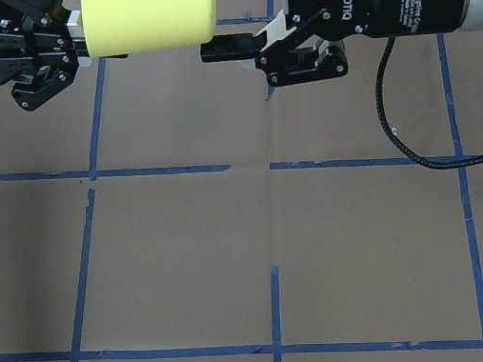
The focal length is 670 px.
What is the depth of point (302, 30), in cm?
44.4
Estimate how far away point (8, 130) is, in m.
0.931
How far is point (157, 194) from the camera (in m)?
0.873
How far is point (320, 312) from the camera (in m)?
0.798
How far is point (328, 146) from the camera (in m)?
0.894
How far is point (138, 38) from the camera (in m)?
0.440
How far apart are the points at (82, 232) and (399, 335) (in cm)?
41.8
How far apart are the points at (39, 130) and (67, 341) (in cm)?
30.0
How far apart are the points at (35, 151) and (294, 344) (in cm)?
43.7
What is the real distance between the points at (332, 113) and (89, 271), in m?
0.382
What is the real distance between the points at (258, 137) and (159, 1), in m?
0.486
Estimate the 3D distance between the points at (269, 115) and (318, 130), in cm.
7.1
